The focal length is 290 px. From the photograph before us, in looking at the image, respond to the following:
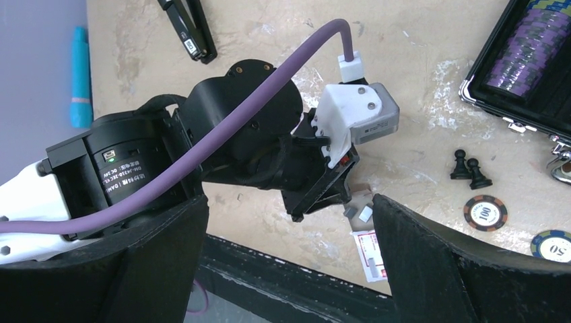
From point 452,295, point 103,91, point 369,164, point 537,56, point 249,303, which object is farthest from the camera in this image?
point 103,91

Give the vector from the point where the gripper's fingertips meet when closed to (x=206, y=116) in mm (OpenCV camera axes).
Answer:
(-48, -55, 25)

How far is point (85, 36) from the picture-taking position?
26.87 inches

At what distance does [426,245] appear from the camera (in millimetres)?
90

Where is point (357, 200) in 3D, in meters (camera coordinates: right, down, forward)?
(0.088, 0.045, 0.384)

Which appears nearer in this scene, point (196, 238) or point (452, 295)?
point (452, 295)

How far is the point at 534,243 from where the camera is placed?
0.969ft

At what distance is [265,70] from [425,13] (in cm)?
23.4

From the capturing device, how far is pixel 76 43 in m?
0.671

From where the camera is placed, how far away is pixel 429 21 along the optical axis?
1.042ft

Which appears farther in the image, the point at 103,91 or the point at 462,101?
the point at 103,91

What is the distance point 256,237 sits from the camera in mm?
480

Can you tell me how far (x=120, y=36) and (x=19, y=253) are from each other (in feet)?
1.819

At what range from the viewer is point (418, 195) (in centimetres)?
34.7

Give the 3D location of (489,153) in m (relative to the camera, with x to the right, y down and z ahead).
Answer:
(0.210, -0.013, 0.305)

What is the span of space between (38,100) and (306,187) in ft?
2.291

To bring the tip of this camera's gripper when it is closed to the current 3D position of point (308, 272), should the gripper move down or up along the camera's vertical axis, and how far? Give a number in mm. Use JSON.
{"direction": "down", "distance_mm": 133}

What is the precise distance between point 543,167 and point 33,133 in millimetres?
899

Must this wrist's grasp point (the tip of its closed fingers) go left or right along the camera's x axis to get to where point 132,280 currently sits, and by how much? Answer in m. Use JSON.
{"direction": "left", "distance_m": 0.041}

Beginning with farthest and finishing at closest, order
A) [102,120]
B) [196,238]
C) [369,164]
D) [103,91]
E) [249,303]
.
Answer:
[103,91], [249,303], [369,164], [102,120], [196,238]

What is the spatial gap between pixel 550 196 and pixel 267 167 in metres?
0.280

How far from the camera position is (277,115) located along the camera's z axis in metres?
0.185

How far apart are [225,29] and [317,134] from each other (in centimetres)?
28.7

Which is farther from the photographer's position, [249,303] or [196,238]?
[249,303]

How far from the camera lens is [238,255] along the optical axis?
0.502 m

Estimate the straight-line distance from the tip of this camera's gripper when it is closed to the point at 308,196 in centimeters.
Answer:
13.8

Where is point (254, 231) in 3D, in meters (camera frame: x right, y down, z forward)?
(-0.060, 0.108, 0.481)
